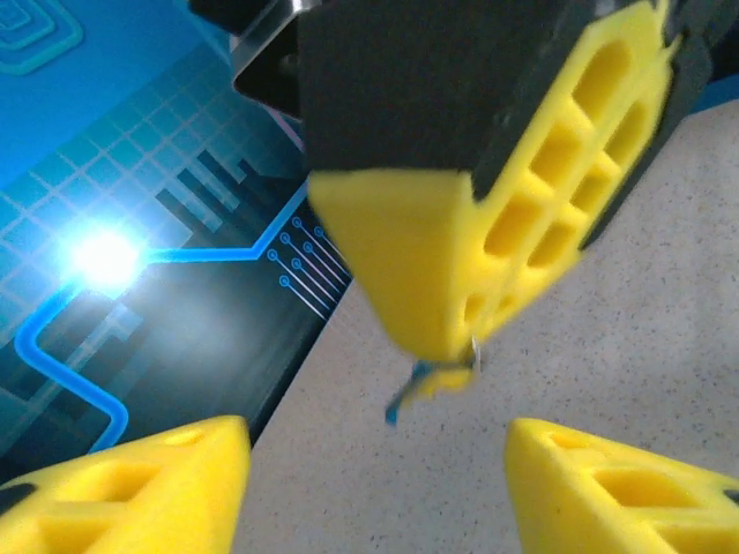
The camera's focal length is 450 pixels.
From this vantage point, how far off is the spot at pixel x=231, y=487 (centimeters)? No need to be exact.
8
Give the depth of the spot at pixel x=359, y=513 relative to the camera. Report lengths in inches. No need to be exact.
16
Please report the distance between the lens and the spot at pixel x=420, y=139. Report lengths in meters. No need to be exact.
0.06
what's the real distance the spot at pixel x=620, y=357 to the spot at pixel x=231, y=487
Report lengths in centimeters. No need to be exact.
34
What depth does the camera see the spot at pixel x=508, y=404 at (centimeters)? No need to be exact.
38
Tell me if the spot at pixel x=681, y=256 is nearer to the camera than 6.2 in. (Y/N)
N
